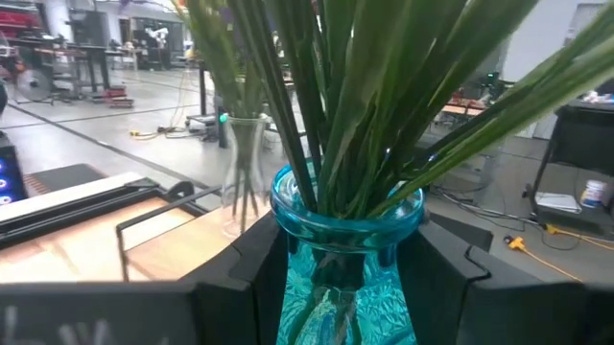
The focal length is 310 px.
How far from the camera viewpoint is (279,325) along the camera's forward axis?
95mm

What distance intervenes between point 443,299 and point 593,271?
275.5 cm

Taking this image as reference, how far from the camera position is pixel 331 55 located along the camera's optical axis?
0.229 ft

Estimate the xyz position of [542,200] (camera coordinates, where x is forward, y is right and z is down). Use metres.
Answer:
(2.637, 2.027, 0.246)

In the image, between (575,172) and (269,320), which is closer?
(269,320)

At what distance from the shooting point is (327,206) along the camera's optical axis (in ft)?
0.272

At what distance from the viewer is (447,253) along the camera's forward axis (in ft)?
0.233

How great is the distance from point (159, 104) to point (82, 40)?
1300 mm

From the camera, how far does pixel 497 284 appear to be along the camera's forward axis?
58 millimetres

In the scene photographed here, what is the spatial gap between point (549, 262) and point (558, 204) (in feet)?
2.603

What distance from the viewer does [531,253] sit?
2151 millimetres

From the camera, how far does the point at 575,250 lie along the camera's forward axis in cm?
222.8

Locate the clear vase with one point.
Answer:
[244,172]

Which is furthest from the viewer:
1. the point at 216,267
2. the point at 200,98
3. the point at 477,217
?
the point at 200,98

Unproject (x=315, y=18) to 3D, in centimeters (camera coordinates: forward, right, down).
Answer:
(6.8, 0.2, -3.4)

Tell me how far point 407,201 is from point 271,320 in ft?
0.158

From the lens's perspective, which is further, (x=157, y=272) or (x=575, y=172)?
(x=575, y=172)

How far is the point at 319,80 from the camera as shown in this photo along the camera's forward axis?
7.3 cm
